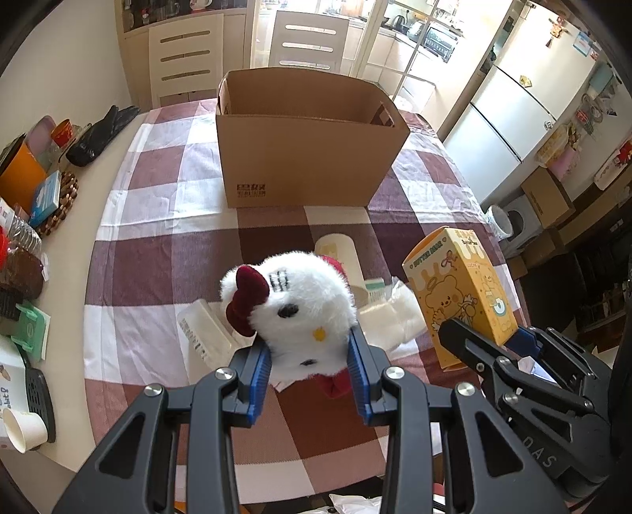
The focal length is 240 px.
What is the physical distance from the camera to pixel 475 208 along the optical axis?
0.443 metres

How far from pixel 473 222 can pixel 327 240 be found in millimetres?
355

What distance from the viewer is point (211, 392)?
68mm

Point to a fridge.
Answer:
[525,103]

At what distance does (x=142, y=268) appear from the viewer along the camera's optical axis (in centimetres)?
26.0

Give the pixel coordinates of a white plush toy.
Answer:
(292, 308)

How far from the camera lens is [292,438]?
0.766ft

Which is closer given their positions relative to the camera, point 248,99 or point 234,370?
point 234,370

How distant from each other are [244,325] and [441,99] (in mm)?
1879

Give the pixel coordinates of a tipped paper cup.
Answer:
(339, 253)

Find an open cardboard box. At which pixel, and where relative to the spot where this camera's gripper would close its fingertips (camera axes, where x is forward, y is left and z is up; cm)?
[308, 159], offset (12.4, 0.3, 15.8)

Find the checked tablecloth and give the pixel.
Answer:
(158,269)

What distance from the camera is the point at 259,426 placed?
0.758ft

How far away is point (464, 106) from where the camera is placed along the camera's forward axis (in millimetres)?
1103

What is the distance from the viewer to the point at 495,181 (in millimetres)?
1070

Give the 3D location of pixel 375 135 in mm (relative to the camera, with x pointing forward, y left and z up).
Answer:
(227, -69, 144)

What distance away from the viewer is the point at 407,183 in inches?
16.91

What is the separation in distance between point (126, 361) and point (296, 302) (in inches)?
10.27

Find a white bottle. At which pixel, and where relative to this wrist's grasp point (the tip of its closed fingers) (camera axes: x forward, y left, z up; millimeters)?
(205, 337), offset (79, 101, -30)

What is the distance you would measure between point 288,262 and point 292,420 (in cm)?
22.4

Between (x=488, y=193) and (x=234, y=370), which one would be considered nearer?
(x=234, y=370)

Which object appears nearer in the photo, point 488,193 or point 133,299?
point 133,299

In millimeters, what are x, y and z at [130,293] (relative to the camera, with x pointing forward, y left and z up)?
(244, 230, -31)
